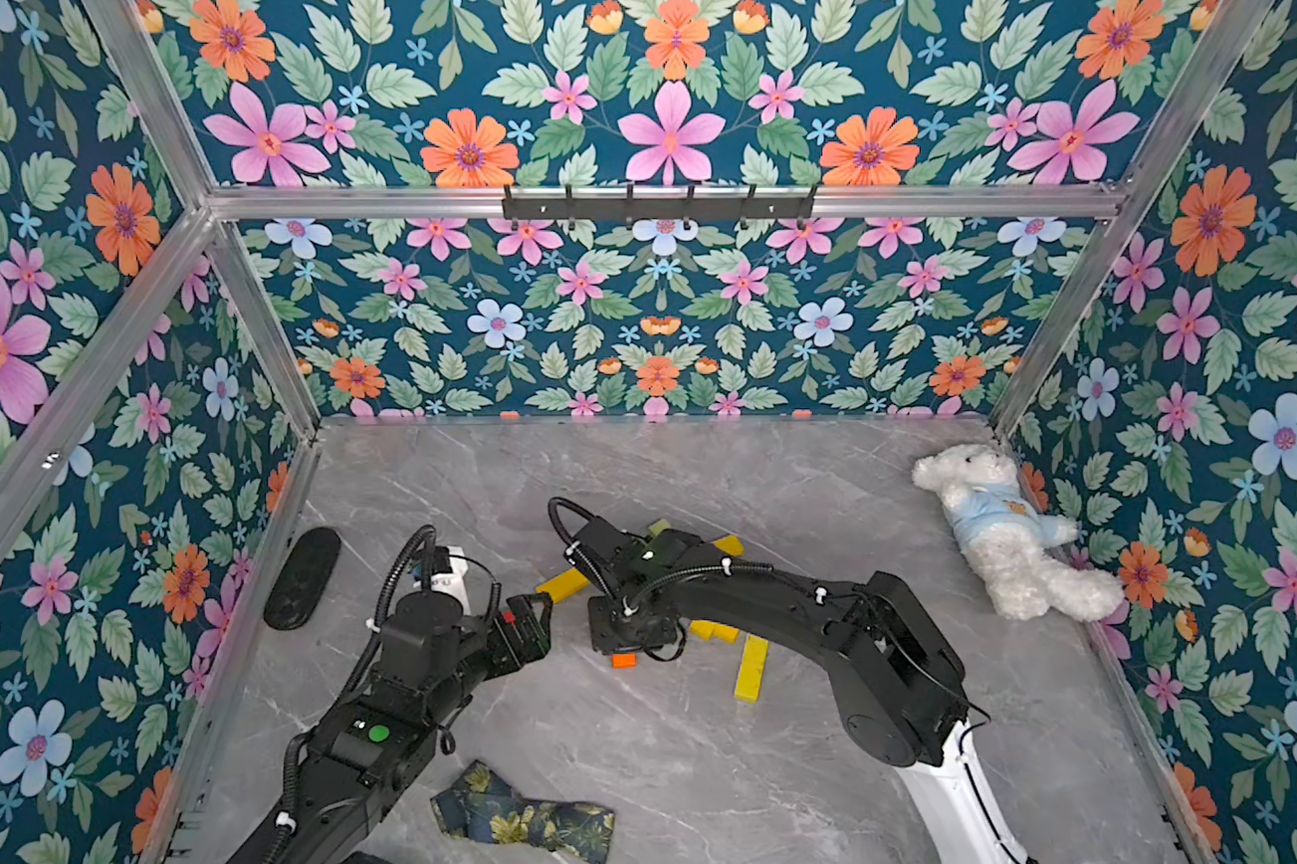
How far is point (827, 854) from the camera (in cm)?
80.8
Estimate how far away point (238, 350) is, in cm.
107.5
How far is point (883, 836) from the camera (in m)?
0.817
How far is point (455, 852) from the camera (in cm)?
81.2
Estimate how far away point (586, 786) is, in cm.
85.8
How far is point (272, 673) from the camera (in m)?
0.948
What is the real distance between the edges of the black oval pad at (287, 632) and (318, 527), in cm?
16.7
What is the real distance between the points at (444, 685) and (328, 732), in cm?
10.9
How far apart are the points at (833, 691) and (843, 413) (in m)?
0.781
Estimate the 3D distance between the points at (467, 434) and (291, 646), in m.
0.430
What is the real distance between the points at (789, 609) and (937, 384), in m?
0.787
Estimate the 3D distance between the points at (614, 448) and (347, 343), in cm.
45.2
